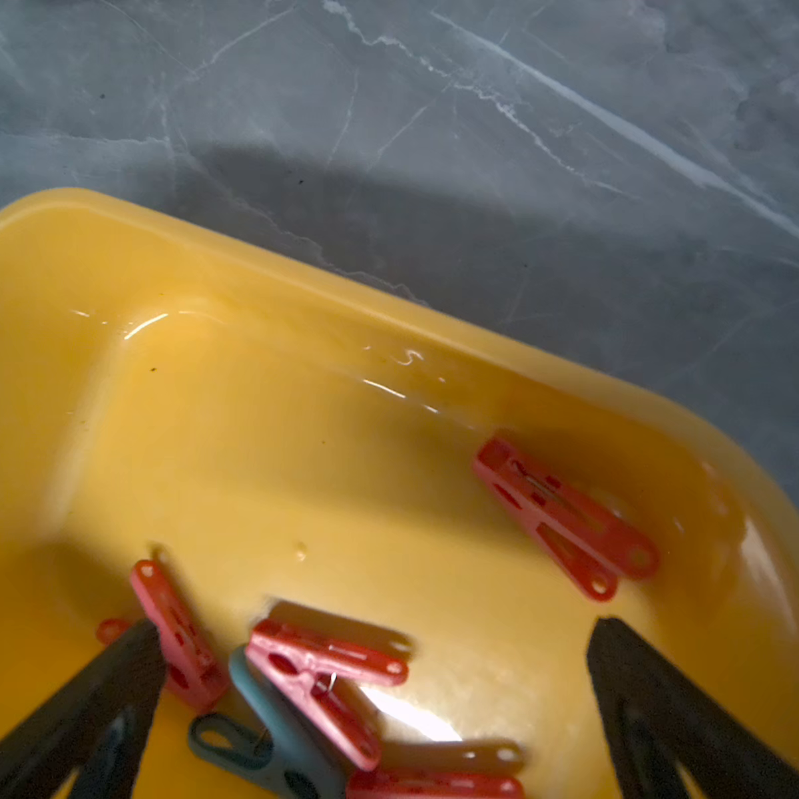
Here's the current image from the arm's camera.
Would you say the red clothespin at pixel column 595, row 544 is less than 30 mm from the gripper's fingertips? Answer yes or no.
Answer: No.
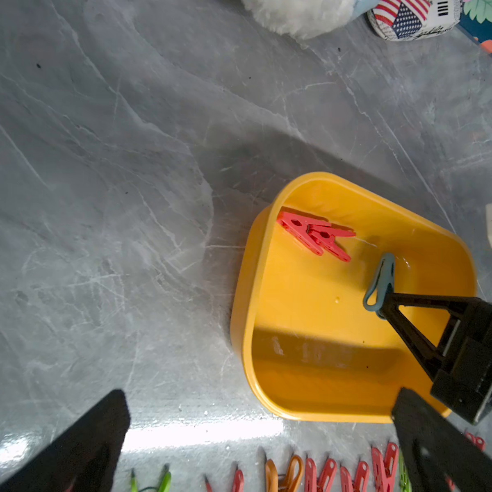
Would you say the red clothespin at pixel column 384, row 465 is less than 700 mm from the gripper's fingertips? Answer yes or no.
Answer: Yes.
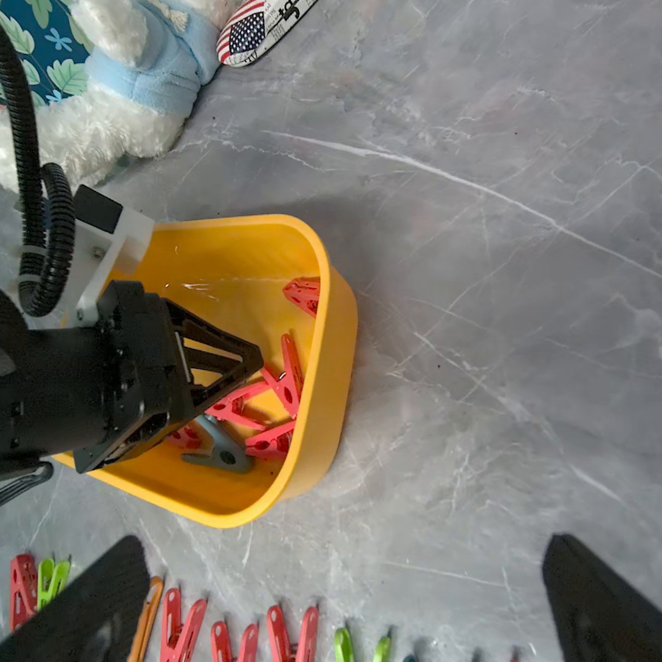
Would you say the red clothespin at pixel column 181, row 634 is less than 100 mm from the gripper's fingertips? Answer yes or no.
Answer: No.
